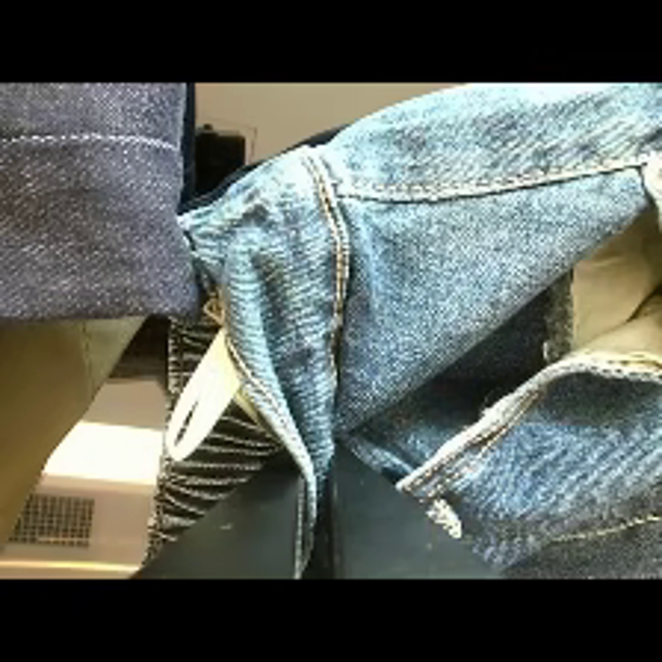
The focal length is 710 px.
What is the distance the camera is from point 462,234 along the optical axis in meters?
0.10

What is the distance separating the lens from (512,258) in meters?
0.10

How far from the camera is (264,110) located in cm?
21.2

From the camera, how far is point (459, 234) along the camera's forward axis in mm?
96

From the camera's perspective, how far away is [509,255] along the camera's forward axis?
0.10m
